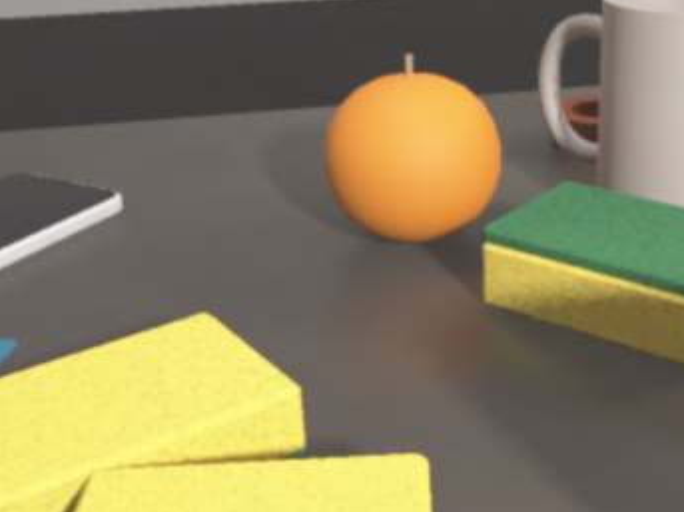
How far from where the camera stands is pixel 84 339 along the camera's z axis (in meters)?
0.43

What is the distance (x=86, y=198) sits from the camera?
54.2 centimetres

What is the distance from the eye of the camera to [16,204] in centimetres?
54.0

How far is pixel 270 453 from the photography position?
32.9 cm

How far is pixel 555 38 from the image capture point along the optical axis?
19.61 inches

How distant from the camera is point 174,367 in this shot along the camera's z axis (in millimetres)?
343
